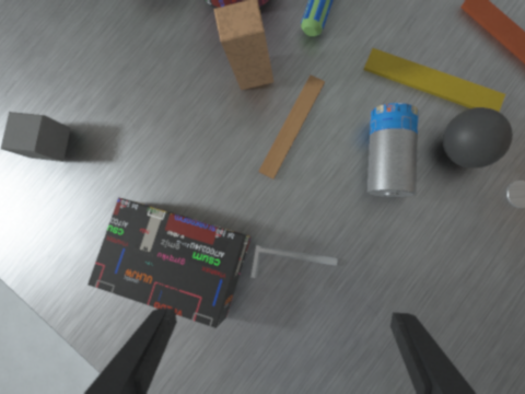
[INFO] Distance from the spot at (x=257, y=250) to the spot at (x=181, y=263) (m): 0.06
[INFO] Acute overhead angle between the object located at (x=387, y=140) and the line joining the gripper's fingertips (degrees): 86
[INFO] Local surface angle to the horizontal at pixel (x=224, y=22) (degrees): 1
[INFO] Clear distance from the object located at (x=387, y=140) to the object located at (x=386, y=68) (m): 0.03
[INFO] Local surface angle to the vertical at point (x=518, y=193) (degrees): 90
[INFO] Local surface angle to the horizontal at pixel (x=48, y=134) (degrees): 90
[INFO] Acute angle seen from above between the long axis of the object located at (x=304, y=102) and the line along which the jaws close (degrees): 63
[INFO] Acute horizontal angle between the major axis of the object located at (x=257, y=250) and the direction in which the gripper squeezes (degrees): 8
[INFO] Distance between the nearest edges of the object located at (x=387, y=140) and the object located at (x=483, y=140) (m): 0.02
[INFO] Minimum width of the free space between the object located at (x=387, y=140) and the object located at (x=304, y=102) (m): 0.04
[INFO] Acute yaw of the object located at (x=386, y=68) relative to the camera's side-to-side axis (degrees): 24
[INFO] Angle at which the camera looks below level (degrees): 79
